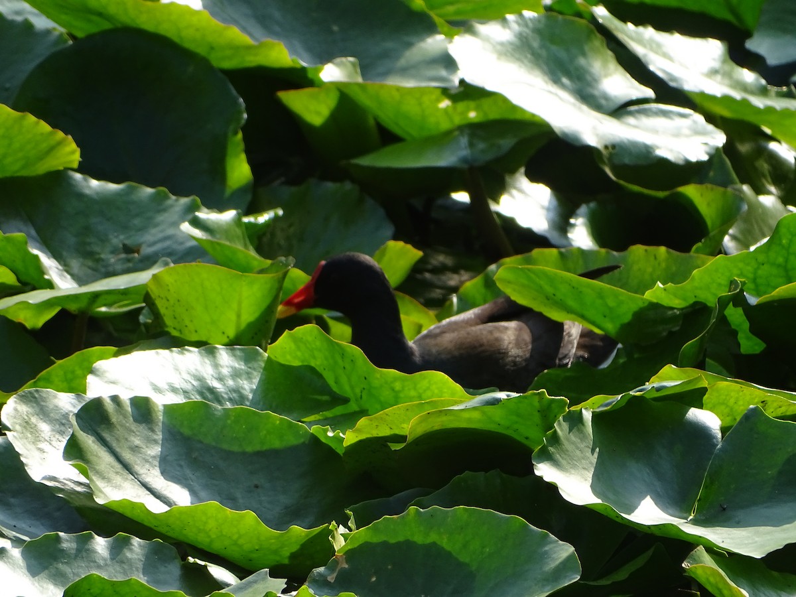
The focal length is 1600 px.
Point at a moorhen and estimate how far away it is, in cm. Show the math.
Location: (454, 339)
Edges: (287, 298), (600, 361)
Apparent span = √((600 − 287)² + (361 − 298)²) = 319 px
True span ≈ 26.3 cm
Depth = focal length × true span ÷ apparent span = 1600 × 26.3 ÷ 319 = 131.9 cm
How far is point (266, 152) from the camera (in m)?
1.376
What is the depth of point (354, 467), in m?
0.956
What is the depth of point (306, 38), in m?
1.328
